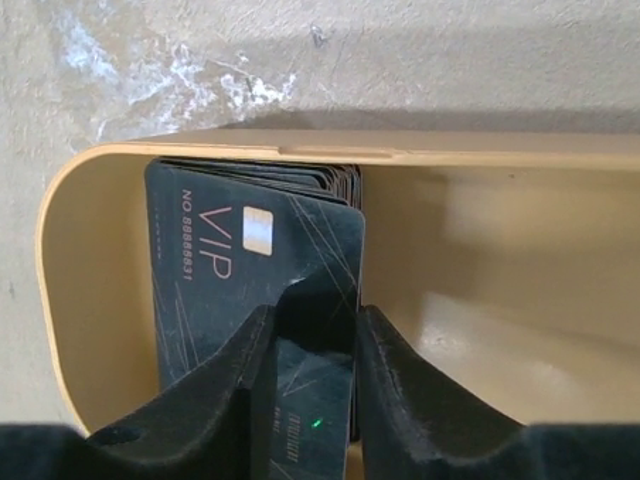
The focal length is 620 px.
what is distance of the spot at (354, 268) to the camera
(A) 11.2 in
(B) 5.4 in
(B)

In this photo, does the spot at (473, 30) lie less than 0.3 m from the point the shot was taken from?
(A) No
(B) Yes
(B)

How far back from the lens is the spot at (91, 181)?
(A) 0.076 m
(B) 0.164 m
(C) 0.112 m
(B)

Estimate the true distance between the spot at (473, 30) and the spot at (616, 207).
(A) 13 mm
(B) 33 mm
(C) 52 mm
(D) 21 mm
(C)

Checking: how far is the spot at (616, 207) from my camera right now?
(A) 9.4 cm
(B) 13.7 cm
(B)

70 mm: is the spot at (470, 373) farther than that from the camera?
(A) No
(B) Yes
(B)

